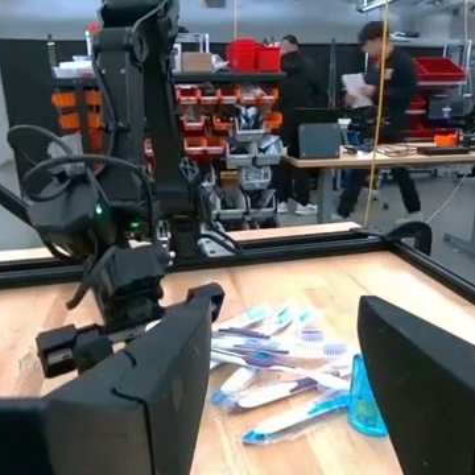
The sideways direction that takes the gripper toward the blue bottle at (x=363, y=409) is right.
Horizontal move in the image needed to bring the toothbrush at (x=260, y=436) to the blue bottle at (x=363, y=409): right.
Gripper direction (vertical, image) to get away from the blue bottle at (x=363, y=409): up.
